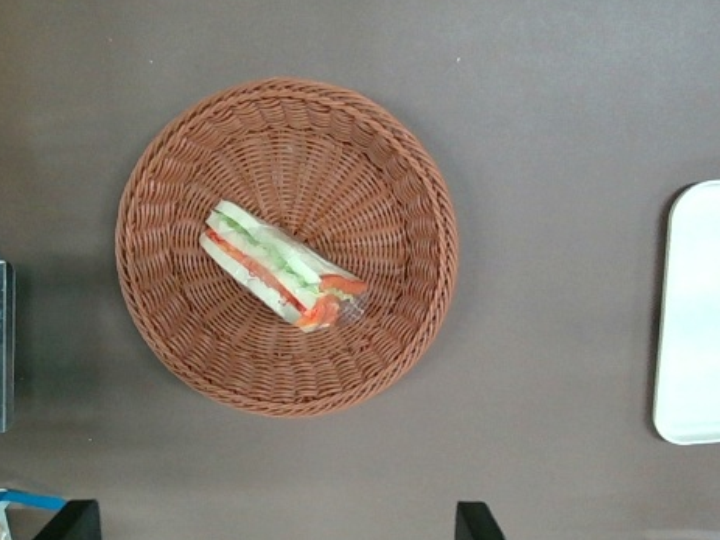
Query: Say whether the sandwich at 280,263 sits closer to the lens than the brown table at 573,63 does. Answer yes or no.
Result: yes
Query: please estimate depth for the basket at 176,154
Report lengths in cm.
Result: I'd estimate 50.7 centimetres.
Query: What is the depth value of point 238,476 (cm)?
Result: It's roughly 62.1 centimetres from the lens.
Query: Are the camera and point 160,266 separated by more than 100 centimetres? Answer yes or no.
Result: no
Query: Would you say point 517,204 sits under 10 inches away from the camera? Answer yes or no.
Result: no
